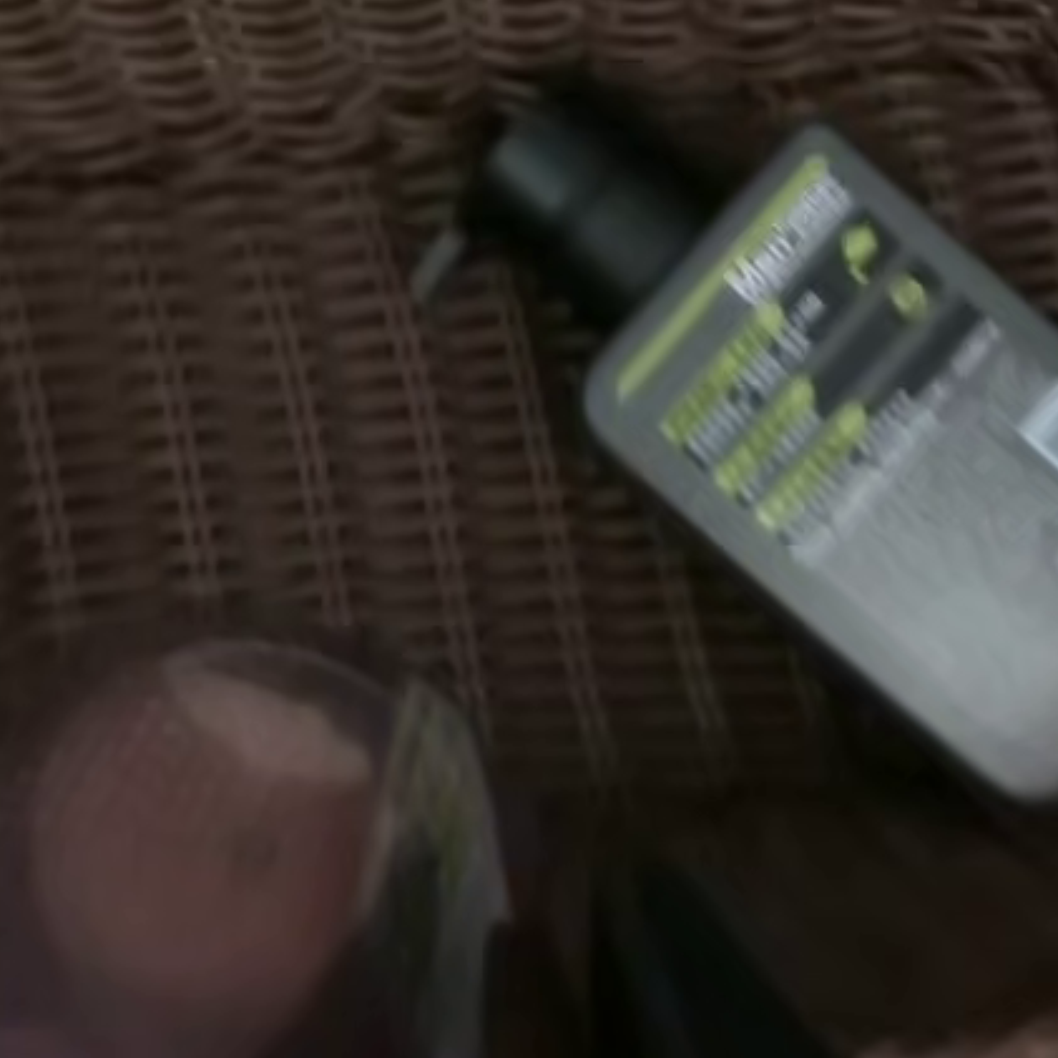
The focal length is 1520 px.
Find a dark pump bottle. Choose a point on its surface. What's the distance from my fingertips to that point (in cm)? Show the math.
Where the fingertips would meet: at (537, 887), depth ≈ 12.4 cm
Dark pump bottle: at (820, 380), depth ≈ 23.2 cm
Ahead = object depth − fingertip depth = 23.2 − 12.4 = 10.8 cm
Right of the fingertips ≈ 4.6 cm
Down from the fingertips ≈ -5.1 cm
Total distance = √(ahead² + right² + down²) = √(10.8² + 4.6² + (-5.1)²) = 12.8 cm
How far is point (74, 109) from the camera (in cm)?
26.1
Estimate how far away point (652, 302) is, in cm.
23.2
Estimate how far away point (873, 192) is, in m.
0.23
